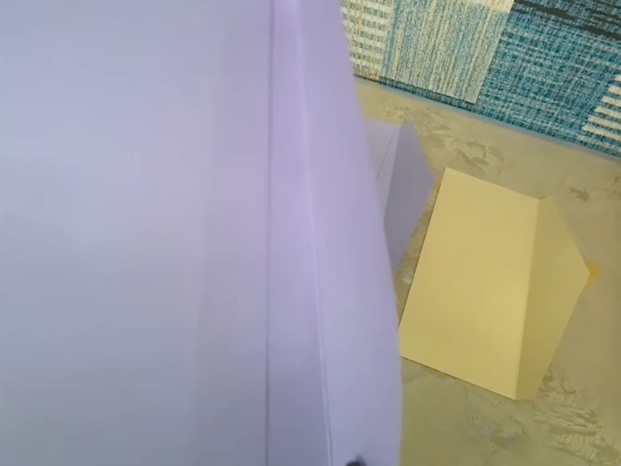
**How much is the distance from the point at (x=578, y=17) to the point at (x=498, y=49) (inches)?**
Roughly 3.4 inches

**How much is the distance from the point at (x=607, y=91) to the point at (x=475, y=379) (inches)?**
Roughly 14.6 inches

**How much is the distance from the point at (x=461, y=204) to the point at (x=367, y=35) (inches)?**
Roughly 9.7 inches

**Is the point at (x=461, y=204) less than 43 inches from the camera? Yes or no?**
Yes

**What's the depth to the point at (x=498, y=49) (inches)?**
Roughly 19.0 inches

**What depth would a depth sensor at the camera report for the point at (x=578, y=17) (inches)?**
Roughly 16.8 inches

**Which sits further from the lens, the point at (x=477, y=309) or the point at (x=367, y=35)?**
The point at (x=367, y=35)

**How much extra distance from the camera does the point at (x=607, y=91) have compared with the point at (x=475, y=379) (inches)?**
Roughly 5.0 inches

